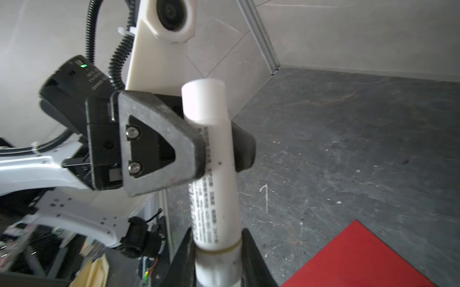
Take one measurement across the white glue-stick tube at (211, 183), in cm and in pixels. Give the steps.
Actual size: about 2.3 cm
Opposite edges: (188, 185), (236, 181)
Size in pixels = sqrt((236 - 188)^2 + (185 - 181)^2) = 48 px
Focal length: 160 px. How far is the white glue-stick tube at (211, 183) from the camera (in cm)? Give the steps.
Depth = focal length * actual size / size in pixels = 160 * 2.3 / 48 = 7.7 cm
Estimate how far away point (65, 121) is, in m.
0.160
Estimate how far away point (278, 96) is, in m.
0.590
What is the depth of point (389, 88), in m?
0.359
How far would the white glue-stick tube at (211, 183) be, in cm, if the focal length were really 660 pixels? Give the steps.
Depth = focal length * actual size / size in pixels = 660 * 2.3 / 48 = 31.6 cm
